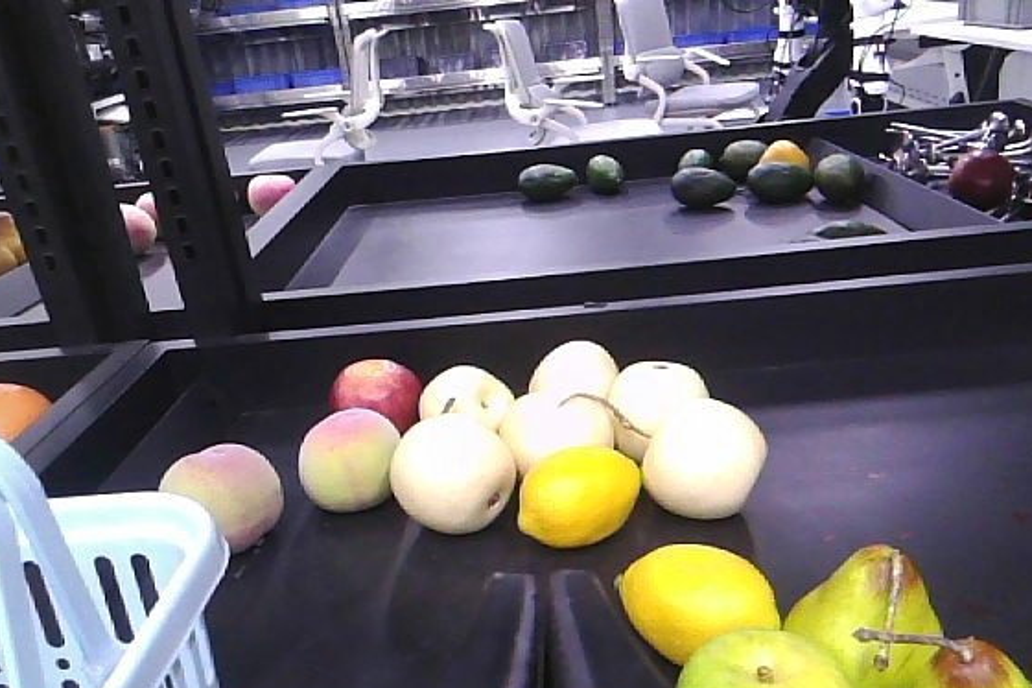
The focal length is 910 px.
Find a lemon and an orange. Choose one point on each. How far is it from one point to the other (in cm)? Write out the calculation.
Lemon: pixel (579, 493), depth ~ 58.8 cm
Orange: pixel (6, 406), depth ~ 73.6 cm
Offset across the image ~ 45.5 cm
Depth offset = 73.6 - 58.8 = 14.8 cm
Total distance = sqrt(offset across the image**2 + depth offset**2) = sqrt(45.5**2 + 14.8**2) = 47.8 cm
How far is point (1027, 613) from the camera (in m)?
0.513
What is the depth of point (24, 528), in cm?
27.6
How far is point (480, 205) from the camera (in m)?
1.533
